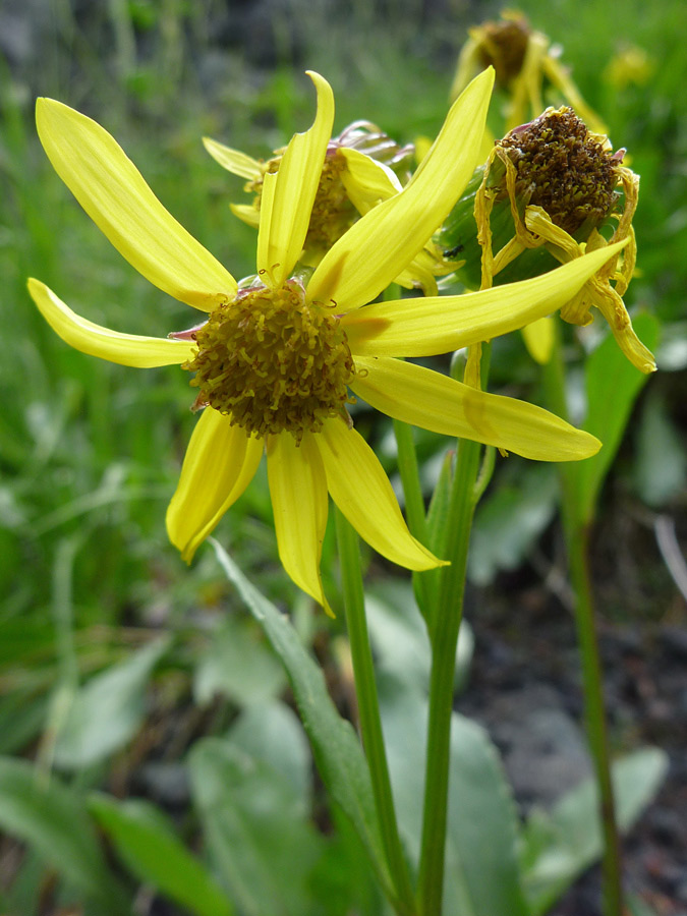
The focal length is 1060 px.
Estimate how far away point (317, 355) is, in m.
0.089
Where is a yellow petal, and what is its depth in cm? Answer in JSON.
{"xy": [465, 312], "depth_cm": 8.0}
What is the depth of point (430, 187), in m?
0.080
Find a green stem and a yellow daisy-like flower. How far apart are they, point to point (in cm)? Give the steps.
Green stem: at (410, 479), depth ≈ 9.4 cm
Yellow daisy-like flower: at (309, 337), depth ≈ 8.9 cm
Gap across the image ≈ 1.5 cm
Depth gap = 9.4 - 8.9 = 0.5 cm
Straight-line distance = √(gap across the image² + depth gap²) = √(1.5² + 0.5²) = 1.6 cm
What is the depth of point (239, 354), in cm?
9.1
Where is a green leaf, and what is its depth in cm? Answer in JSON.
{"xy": [318, 716], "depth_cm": 9.7}
